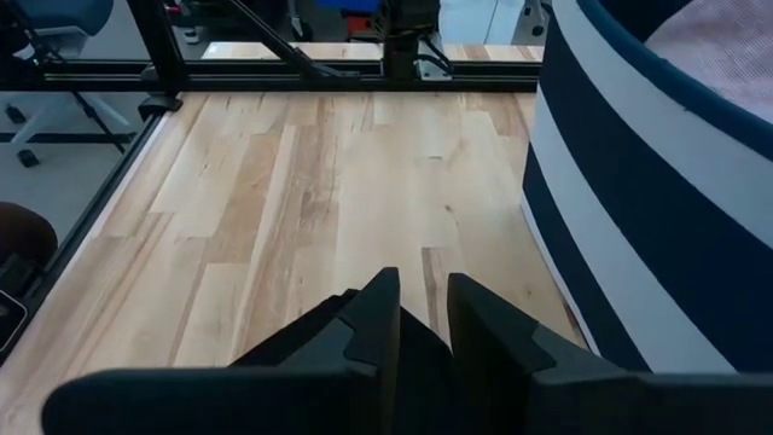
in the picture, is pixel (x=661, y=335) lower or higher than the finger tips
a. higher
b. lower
b. lower
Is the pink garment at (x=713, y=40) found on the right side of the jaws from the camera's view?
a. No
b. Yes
b. Yes
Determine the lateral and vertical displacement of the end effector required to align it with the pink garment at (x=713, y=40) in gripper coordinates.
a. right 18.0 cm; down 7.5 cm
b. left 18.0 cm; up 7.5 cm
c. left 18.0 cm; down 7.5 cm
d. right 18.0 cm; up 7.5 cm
d. right 18.0 cm; up 7.5 cm
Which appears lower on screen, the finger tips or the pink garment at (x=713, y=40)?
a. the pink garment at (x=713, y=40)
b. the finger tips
b. the finger tips
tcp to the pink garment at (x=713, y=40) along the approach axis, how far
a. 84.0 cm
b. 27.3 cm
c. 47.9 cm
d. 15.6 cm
d. 15.6 cm
